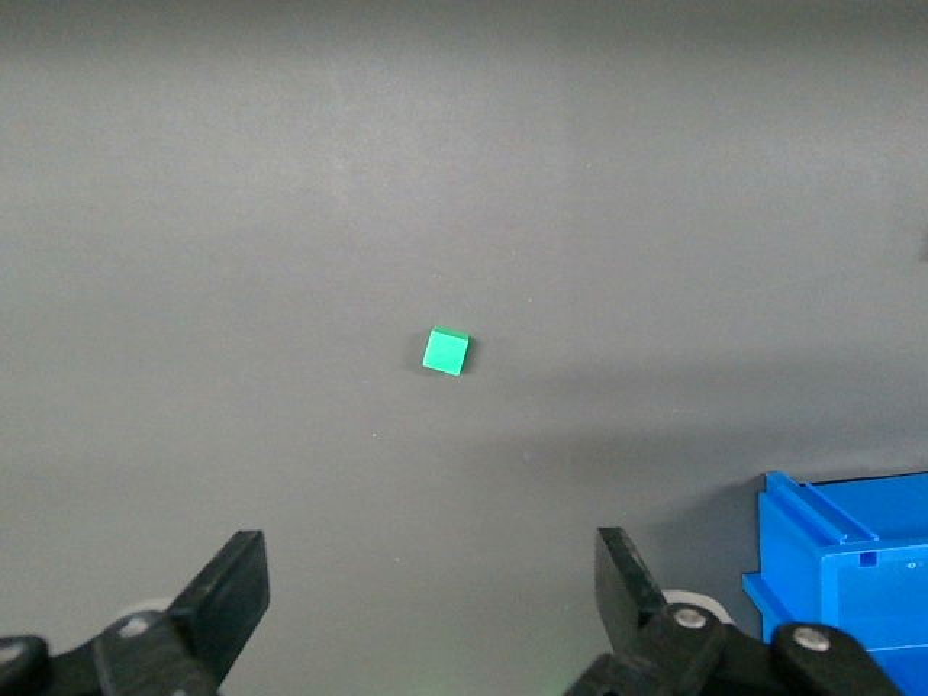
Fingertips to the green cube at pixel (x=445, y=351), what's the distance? 37.4 cm.
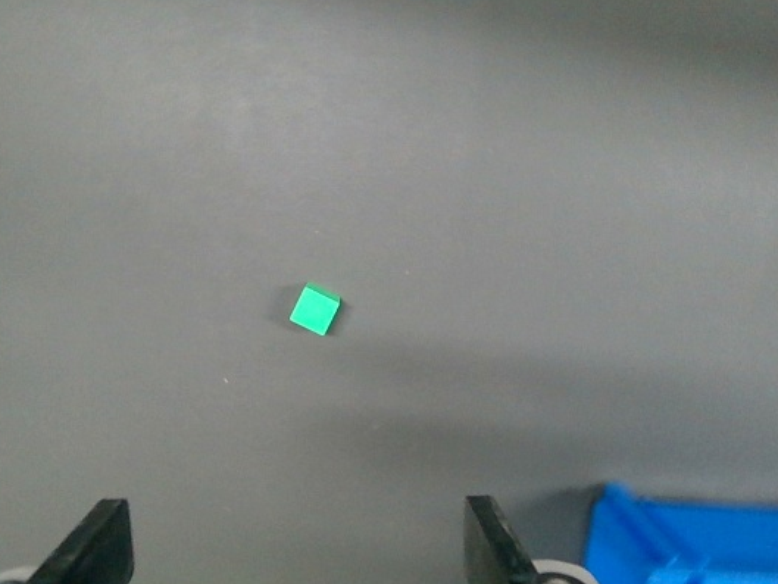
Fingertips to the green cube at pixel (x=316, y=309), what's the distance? 37.5 cm.
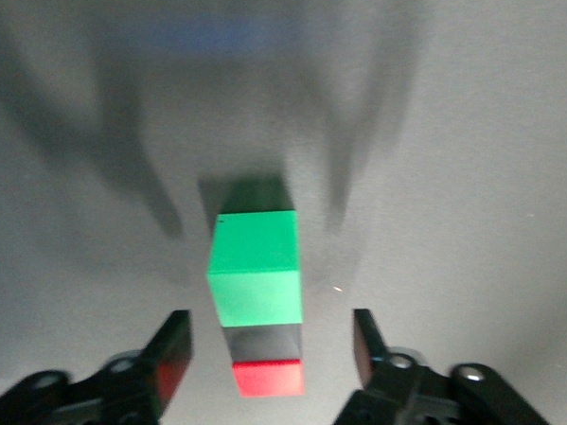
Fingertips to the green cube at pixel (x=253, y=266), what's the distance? 4.9 cm.
